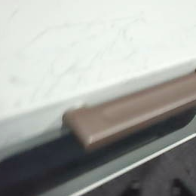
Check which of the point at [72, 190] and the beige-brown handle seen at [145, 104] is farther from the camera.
Farther: the point at [72, 190]
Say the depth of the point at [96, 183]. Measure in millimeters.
It's about 369 mm away.
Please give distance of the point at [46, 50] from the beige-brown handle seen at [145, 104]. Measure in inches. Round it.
Approximately 3 in.
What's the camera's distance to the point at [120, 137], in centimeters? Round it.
I'd say 22 cm.
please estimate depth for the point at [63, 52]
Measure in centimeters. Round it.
I'd say 23 cm.
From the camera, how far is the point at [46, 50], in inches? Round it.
Maybe 9 in.
